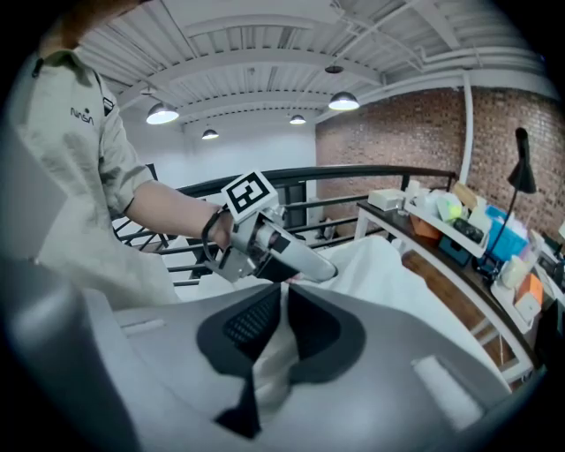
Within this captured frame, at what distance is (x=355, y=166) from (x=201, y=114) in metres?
5.65

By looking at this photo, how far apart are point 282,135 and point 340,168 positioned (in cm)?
548.2

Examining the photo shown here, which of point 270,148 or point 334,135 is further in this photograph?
point 270,148

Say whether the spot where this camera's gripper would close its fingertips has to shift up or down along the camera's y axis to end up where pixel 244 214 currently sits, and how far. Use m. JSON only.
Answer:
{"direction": "up", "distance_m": 0.060}

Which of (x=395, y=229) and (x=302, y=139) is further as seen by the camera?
(x=302, y=139)

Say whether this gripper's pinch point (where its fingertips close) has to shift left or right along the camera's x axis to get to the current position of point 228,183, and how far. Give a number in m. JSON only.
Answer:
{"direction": "left", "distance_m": 0.283}

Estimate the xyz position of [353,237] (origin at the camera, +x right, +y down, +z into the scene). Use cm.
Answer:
(59.2, 15.3, 105.8)

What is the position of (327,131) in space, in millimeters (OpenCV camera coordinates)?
(1682, -3438, 4441)

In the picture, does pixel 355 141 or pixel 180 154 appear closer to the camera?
pixel 355 141

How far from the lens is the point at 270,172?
0.69 m

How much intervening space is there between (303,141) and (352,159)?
109.79 inches

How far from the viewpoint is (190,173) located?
484.0 centimetres

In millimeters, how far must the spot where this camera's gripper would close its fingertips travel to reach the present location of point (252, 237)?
73

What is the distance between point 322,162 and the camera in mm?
5410

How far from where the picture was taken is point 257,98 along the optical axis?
9.603 feet

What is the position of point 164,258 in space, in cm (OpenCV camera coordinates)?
(-174.7, 55.8, 151.3)

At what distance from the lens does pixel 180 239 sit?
6.034ft

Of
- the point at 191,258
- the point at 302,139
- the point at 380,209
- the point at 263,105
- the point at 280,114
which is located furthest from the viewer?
the point at 302,139

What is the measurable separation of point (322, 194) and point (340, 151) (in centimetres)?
226.5

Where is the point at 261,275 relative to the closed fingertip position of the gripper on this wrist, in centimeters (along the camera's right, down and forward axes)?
(-2.9, 3.5, 9.3)

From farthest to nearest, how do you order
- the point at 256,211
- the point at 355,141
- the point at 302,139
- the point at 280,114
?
the point at 302,139 > the point at 280,114 > the point at 355,141 > the point at 256,211

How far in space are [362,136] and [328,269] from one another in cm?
414.5

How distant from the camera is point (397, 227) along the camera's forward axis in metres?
0.53

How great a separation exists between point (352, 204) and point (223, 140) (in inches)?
212.30

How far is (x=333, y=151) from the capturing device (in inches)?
175.38

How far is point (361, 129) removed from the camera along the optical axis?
2867 mm

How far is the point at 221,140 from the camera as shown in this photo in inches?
182.28
